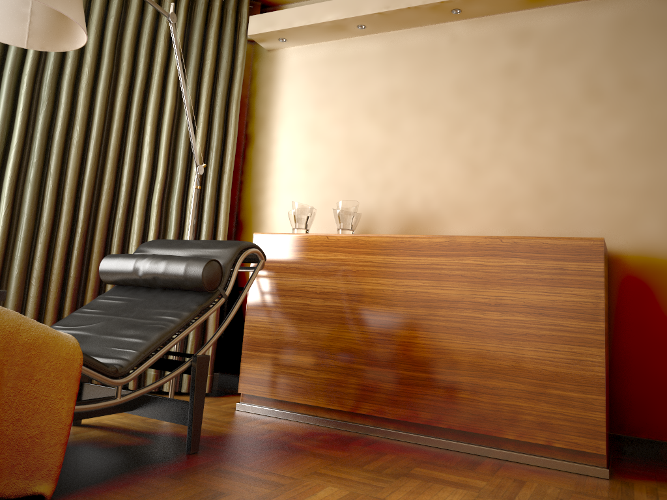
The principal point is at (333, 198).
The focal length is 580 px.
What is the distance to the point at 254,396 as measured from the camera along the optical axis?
2874 millimetres

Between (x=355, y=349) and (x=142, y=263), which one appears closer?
(x=142, y=263)

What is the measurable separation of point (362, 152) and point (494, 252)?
1138 mm

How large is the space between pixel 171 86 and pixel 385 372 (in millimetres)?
2068

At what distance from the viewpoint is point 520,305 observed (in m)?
2.37

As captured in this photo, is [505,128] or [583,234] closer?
[583,234]

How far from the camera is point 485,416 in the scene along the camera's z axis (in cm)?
234

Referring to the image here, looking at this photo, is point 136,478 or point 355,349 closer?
point 136,478

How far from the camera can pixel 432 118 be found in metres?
3.18

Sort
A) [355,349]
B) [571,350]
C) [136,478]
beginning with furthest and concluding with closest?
[355,349]
[571,350]
[136,478]

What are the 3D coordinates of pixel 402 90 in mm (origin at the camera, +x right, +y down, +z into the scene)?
(394, -616, 3295)

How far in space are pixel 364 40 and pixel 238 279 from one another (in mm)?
1655

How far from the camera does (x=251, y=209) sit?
3.61 m

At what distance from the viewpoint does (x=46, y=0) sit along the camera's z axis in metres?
1.80

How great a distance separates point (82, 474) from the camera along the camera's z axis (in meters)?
1.74

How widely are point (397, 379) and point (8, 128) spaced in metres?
2.43

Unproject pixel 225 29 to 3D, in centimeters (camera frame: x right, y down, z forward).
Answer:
(-68, -106, 361)

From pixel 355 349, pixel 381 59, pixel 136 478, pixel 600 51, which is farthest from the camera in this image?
pixel 381 59

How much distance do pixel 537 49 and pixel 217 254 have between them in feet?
6.36

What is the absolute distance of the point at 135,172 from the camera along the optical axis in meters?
3.39

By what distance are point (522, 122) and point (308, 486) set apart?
2.02 meters

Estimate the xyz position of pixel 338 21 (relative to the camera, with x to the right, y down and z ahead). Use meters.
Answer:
(0.03, -1.02, 3.33)

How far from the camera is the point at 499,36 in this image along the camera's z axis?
309 cm
